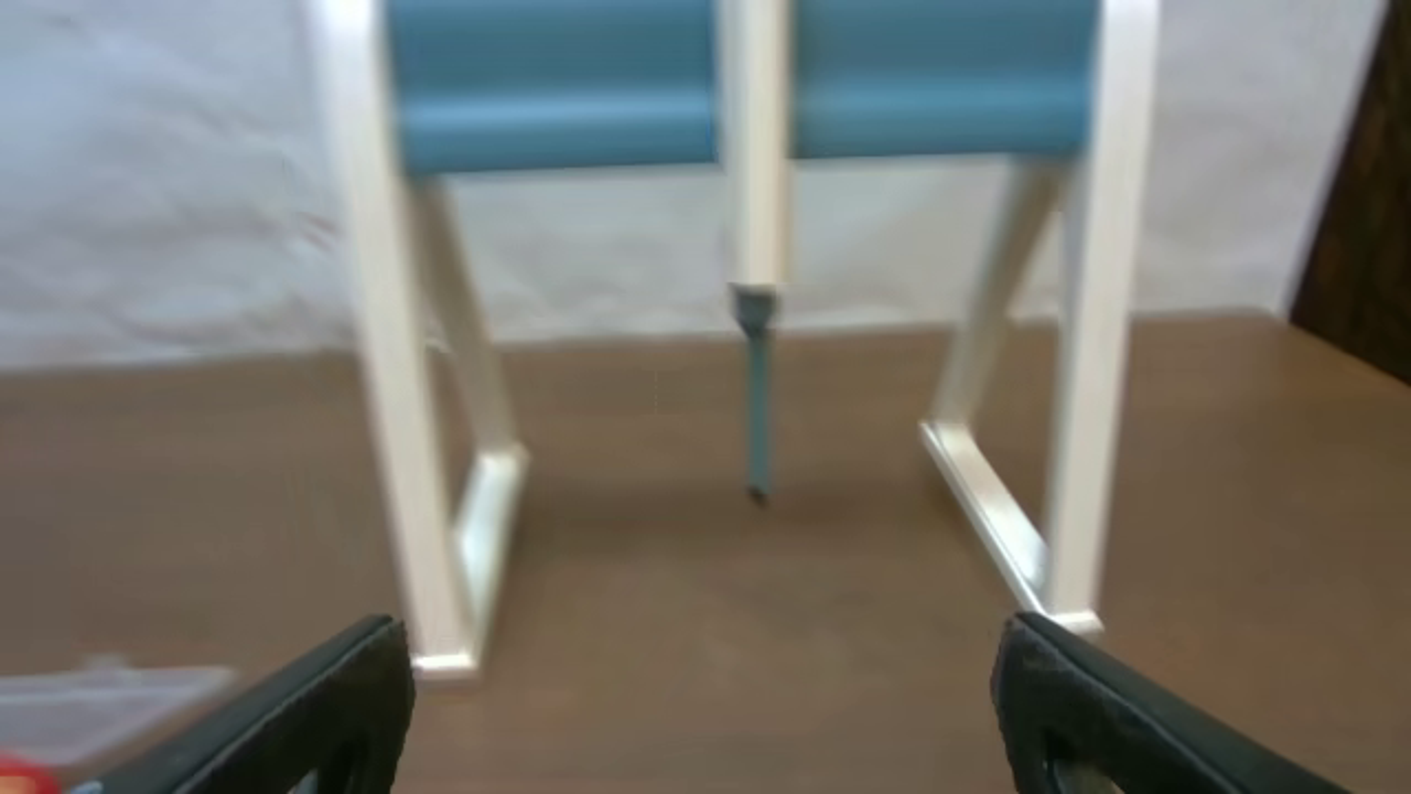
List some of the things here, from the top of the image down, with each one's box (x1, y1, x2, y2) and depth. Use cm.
white frame stand: [922, 0, 1160, 633], 33.0 cm
white frame stand: [311, 0, 529, 679], 27.2 cm
blue cylinder: [388, 0, 1098, 174], 26.1 cm
clear plastic tray: [0, 666, 234, 765], 31.2 cm

